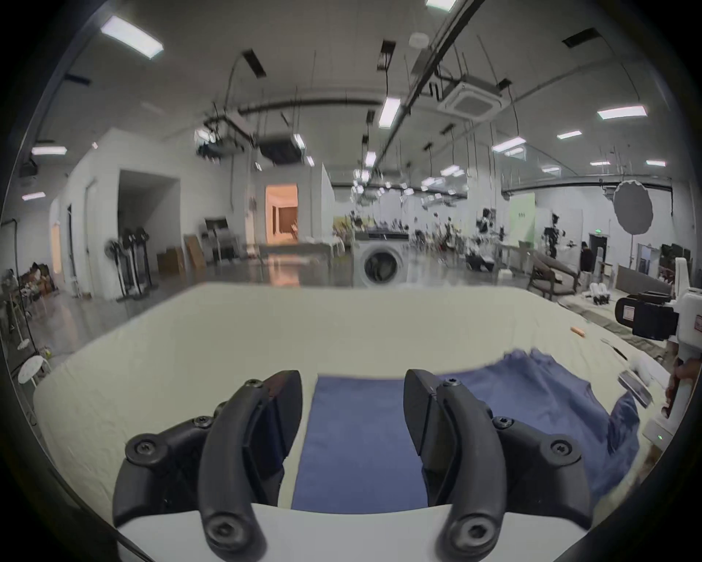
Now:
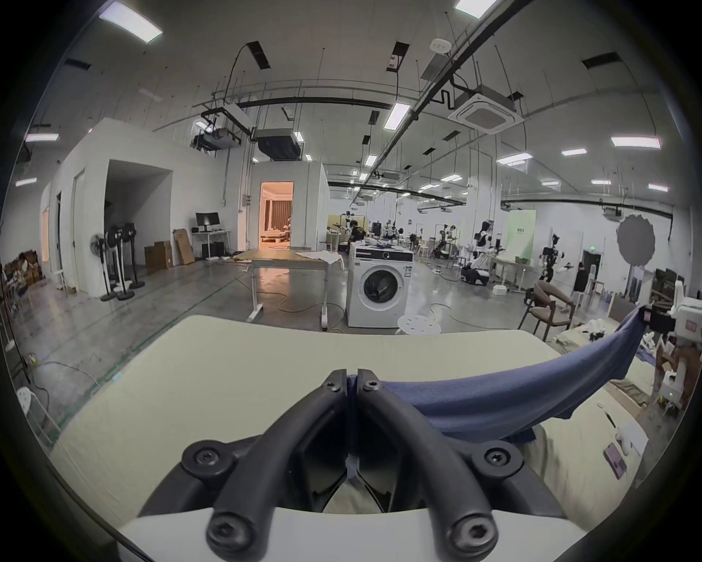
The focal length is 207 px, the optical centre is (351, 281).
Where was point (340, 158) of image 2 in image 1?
[342, 160]
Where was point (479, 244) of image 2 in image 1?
[482, 231]
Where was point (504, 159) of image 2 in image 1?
[498, 146]
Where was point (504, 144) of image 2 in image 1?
[500, 133]
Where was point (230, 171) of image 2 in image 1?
[235, 178]
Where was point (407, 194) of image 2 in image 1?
[410, 192]
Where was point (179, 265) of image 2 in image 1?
[191, 269]
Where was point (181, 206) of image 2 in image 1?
[190, 213]
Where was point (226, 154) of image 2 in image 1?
[230, 162]
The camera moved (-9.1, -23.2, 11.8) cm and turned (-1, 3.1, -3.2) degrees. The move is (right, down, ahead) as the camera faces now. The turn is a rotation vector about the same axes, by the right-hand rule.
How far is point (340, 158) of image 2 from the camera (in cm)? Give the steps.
Match in image 1: (342, 160)
Lens distortion: too large to triangulate
Depth by eye ~ 807.4 cm
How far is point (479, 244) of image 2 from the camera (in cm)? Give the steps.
Match in image 1: (482, 231)
Lens distortion: too large to triangulate
Depth by eye ~ 439.6 cm
